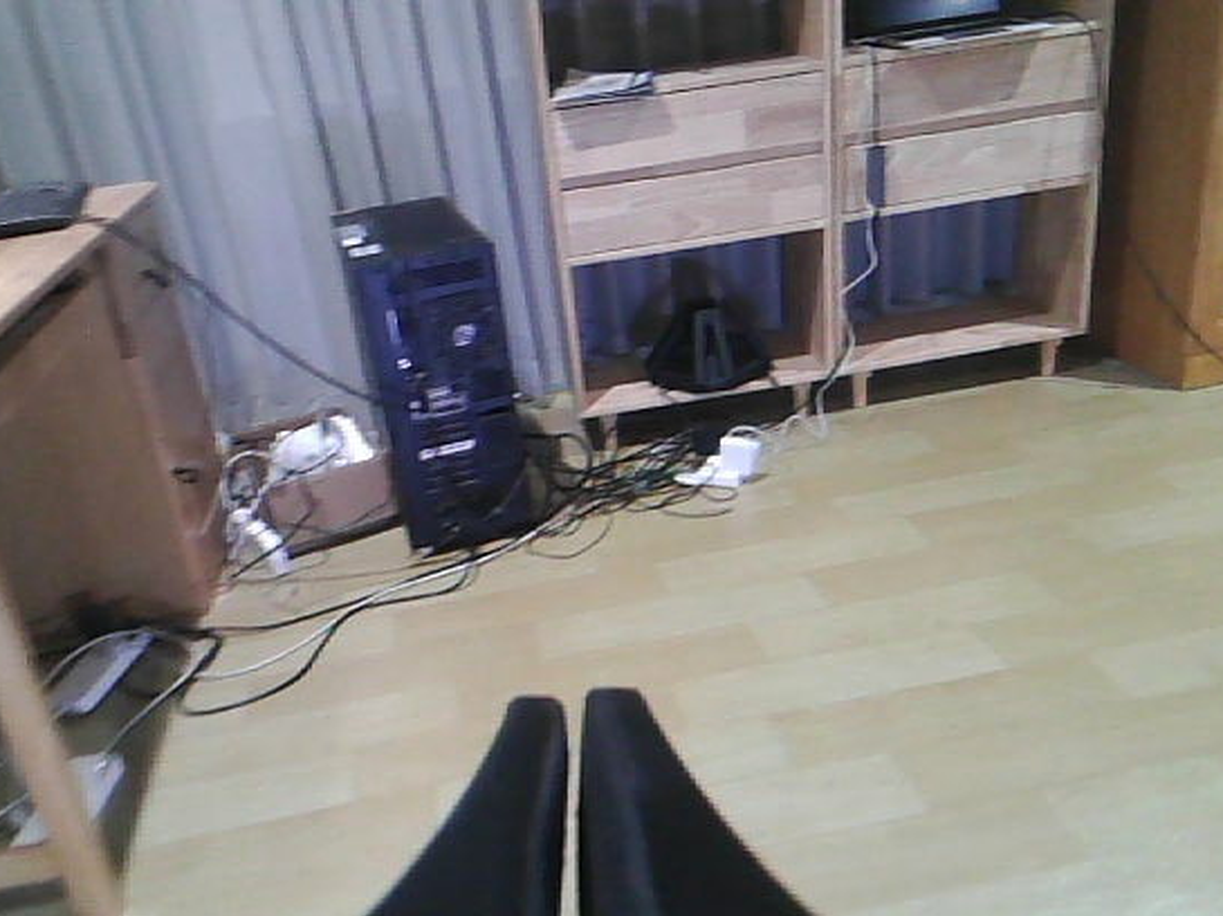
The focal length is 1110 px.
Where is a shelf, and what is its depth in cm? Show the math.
Pixel: (690, 203)
Endpoints: (554, 212), (1096, 190)
Span in pixels = sqrt((1096 - 554)**2 + (212 - 190)**2) = 542 px
Physical span ~ 119.6 cm
Depth = focal length * physical span / span in pixels = 1110 * 119.6 / 542 = 244.9 cm
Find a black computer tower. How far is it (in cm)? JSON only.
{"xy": [431, 371], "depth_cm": 204.3}
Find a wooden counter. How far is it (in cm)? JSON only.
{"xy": [16, 270], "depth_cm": 152.2}
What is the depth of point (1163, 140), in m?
2.355
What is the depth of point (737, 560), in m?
2.039
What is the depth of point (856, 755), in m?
1.518
